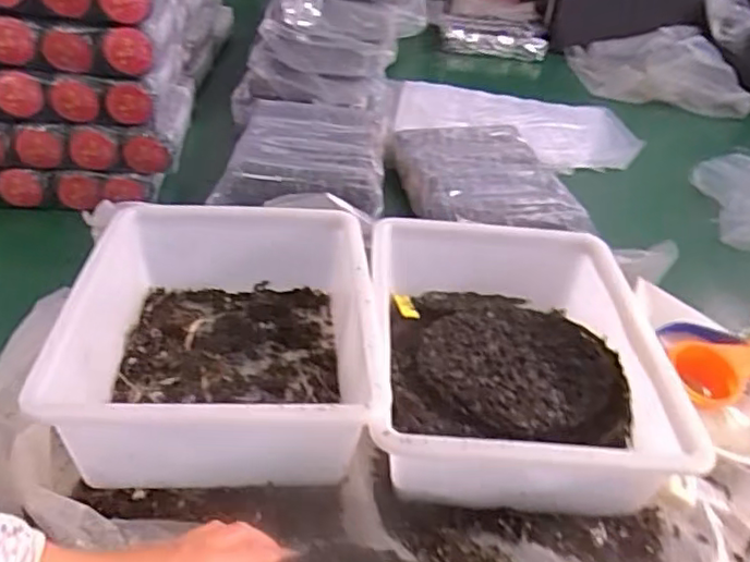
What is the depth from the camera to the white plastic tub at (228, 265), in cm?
67.4
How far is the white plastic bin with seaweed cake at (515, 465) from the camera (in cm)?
69.2
